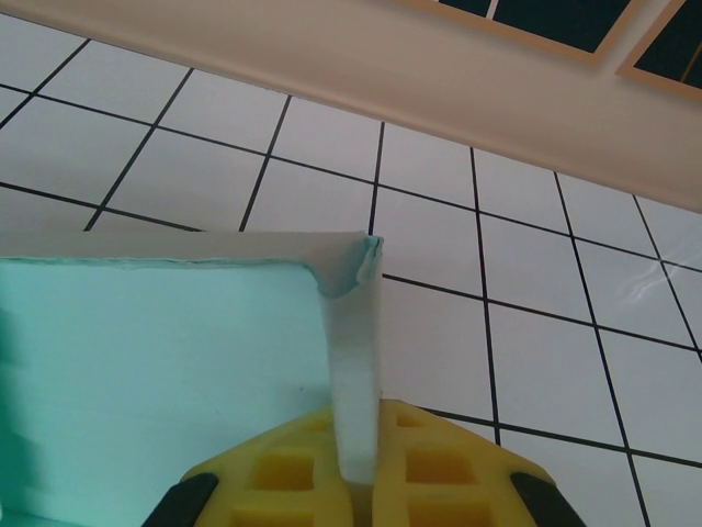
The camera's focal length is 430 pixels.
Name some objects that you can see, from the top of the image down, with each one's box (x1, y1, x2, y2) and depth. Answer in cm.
framed picture: [618, 0, 702, 101], 40.5 cm
framed picture: [396, 0, 643, 65], 39.7 cm

